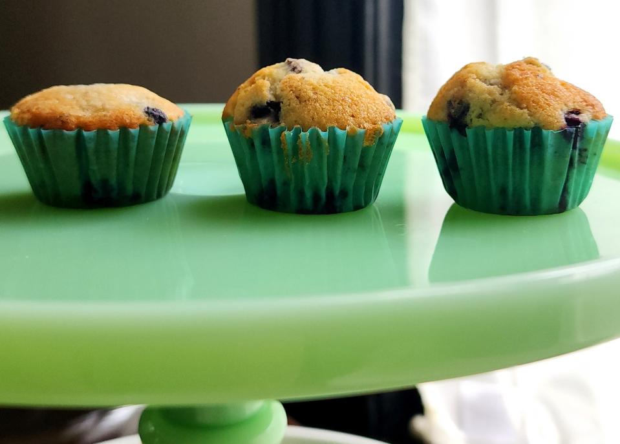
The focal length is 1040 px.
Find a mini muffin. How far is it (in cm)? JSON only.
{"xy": [516, 139], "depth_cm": 32.5}
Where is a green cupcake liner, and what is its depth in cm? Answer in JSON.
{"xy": [518, 166], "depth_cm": 32.8}
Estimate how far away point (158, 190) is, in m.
0.34
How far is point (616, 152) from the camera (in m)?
0.38
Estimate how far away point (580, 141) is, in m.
0.32
